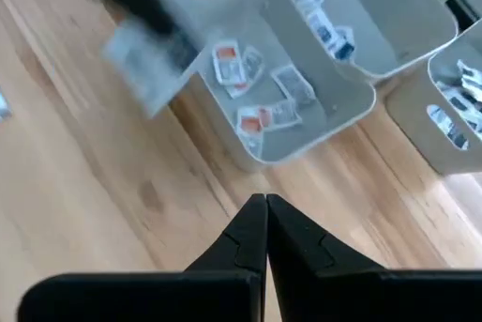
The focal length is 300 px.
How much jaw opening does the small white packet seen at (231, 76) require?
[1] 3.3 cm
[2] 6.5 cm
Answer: 1
